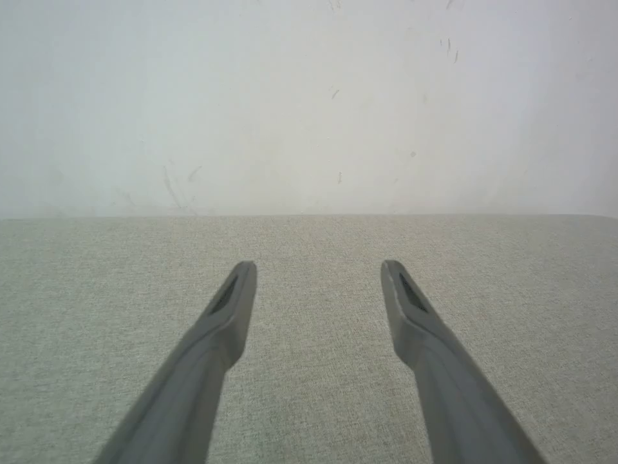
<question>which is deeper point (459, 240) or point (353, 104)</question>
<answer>point (353, 104)</answer>
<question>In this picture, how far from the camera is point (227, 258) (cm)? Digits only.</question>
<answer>29.6</answer>
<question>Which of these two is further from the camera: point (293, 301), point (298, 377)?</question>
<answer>point (293, 301)</answer>
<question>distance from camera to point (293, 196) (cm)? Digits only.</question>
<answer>54.2</answer>
